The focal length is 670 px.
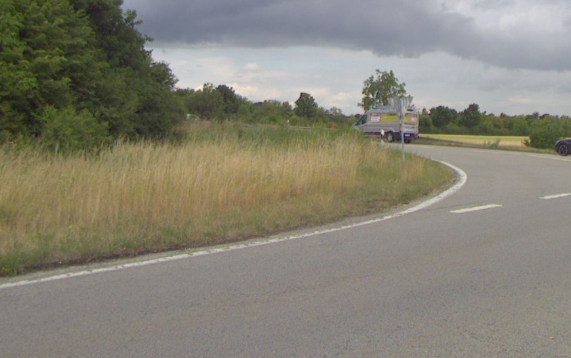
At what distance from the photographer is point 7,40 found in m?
21.5

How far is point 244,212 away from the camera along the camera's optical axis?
34.8ft

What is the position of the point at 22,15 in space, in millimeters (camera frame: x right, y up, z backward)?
(-9156, 5408, -22692)

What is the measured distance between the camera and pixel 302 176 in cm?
1496

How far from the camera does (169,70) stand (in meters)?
42.8

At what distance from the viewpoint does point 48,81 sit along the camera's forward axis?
21.7 metres

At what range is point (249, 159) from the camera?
14.9m

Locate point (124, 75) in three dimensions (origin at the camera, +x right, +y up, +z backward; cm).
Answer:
(-695, 428, -2843)

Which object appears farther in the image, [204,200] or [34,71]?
[34,71]

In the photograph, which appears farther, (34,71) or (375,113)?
(375,113)

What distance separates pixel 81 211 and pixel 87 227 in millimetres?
1623

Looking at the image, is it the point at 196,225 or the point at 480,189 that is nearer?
the point at 196,225

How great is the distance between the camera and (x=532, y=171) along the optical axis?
18.8 m

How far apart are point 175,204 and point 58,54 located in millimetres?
12391

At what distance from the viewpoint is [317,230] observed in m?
9.05

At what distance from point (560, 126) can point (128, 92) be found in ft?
121

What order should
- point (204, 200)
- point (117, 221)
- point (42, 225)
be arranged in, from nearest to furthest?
point (42, 225)
point (117, 221)
point (204, 200)

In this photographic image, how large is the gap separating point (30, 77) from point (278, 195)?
1167 centimetres

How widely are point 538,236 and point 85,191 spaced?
6771 mm

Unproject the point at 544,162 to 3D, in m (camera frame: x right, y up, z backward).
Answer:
(8.57, 0.55, -22.20)

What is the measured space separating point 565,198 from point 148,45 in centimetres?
3002

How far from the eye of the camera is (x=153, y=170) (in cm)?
1310

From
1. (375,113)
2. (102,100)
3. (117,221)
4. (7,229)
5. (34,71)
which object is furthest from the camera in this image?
(375,113)
